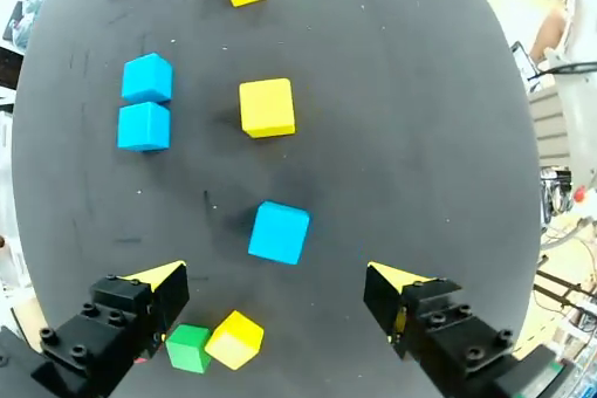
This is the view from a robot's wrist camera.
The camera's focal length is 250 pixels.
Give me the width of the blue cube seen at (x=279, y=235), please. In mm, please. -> 30 millimetres.
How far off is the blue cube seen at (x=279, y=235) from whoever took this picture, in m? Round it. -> 0.14 metres.
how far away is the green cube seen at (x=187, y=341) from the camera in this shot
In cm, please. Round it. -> 15 centimetres.
